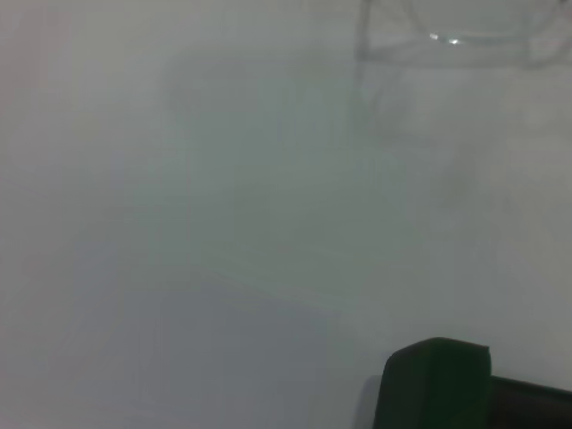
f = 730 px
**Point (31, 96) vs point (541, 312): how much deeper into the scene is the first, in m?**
0.079

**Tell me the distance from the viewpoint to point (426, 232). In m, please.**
0.293

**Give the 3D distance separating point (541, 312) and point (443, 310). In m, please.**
0.035

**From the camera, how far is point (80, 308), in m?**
0.309

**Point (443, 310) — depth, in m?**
0.281

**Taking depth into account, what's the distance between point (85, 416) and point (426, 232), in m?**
0.156

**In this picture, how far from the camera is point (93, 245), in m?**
0.319

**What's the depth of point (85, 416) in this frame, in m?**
0.292

